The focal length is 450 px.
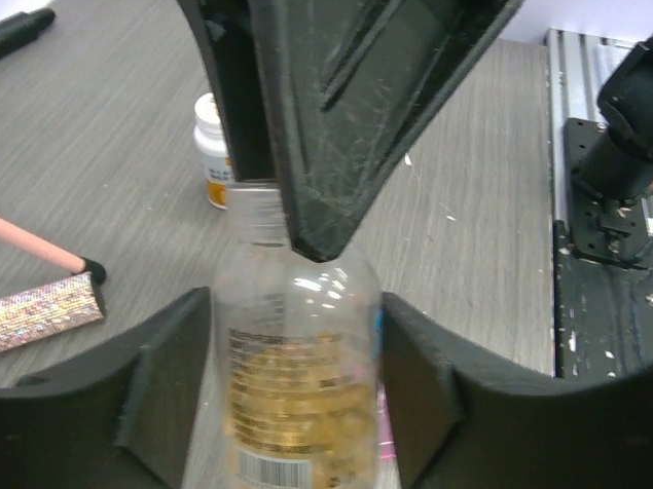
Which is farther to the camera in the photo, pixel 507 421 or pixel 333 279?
pixel 333 279

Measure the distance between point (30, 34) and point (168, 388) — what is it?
0.652m

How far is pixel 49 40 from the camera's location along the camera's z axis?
1.864 ft

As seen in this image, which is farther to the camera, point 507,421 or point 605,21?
point 605,21

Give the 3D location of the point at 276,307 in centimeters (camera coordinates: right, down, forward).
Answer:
(-1.3, 1.6, 11.2)

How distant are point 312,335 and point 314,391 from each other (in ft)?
0.049

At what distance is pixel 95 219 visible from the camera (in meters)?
0.410

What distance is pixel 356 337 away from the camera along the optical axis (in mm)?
116

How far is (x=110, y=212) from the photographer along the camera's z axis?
0.415 metres

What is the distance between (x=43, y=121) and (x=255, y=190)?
1.602 ft

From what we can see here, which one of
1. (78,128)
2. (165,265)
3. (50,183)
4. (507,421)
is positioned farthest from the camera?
(78,128)

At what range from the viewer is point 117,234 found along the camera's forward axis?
1.318ft

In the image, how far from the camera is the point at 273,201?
0.114 m

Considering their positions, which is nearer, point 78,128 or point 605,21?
point 78,128

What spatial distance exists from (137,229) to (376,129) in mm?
354

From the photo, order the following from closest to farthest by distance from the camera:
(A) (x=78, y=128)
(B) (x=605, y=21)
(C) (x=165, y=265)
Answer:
(C) (x=165, y=265) → (A) (x=78, y=128) → (B) (x=605, y=21)

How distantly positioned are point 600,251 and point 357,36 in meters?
0.407

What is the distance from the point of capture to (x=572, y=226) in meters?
0.437

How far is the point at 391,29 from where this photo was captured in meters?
0.106

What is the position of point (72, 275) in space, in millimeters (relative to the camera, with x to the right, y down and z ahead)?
(-201, 25, 337)

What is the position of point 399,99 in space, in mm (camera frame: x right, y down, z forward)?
(18, -36, 111)

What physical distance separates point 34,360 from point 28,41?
453 mm

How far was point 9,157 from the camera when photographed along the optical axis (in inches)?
17.49
